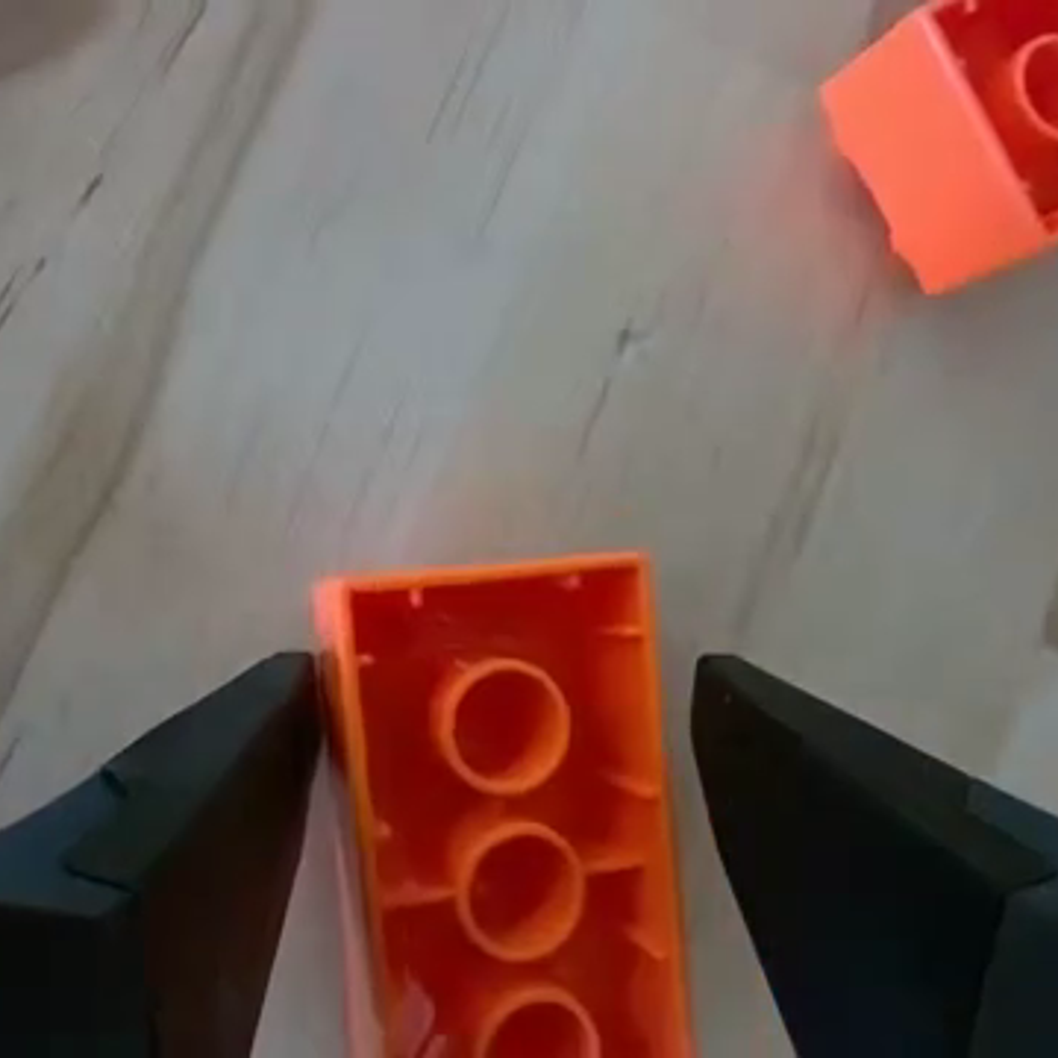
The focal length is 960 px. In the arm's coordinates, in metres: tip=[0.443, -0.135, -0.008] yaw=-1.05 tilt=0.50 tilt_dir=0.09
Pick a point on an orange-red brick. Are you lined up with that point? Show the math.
Orange-red brick: pixel (509, 839)
Going straight down, the gripper lands at: (520, 703)
Error right in the picture ≈ -0.005 m
Error up in the picture ≈ -0.012 m
Picture right, in the arm's axes = (cos(yaw), sin(yaw)) = (cos(-1.05), sin(-1.05)) = (0.498, -0.867)
Picture up, in the arm's axes = (-sin(yaw), cos(yaw)) = (0.867, 0.498)
Move = error right · picture right + error up · picture up = -0.005 · (0.498, -0.867) + (-0.012) · (0.867, 0.498) = (-0.013, -0.002) m
New position = tip + move = (0.443, -0.135) + (-0.013, -0.002) = (0.430, -0.137) m
Length of the move = √((-0.013)² + (-0.002)²) = 0.013 m
Lined up (within 0.02 m)? 0.013 < 0.02, so yes
